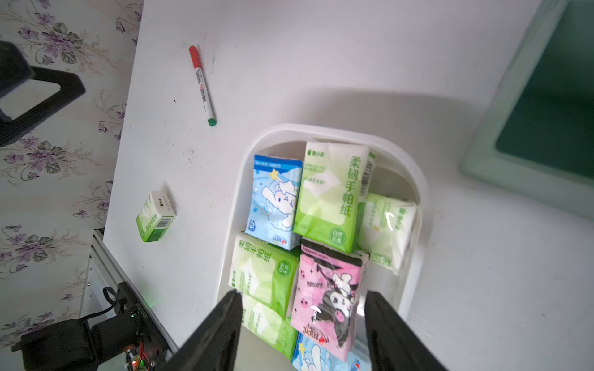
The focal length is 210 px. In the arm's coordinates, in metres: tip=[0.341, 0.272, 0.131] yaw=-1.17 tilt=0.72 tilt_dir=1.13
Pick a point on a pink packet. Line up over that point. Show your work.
Pink packet: at (328, 289)
Spot straight below the gripper: (342, 265)
Gap right in the image ~ -0.011 m
Gap up in the image ~ -0.018 m
Image right, in the arm's axes = (cos(yaw), sin(yaw)) = (cos(-1.17), sin(-1.17)) = (0.390, -0.921)
Image up, in the arm's axes = (-sin(yaw), cos(yaw)) = (0.921, 0.390)
Move = gap right * image right + gap up * image up = -0.011 * (0.390, -0.921) + (-0.018) * (0.921, 0.390) = (-0.021, 0.003) m
Target = tip + move = (0.341, 0.272) + (-0.021, 0.003) = (0.320, 0.275) m
Distance to move = sqrt((-0.021)**2 + 0.003**2) = 0.021 m
Lined up to begin with (within 0.02 m)? 0.021 >= 0.02, so no
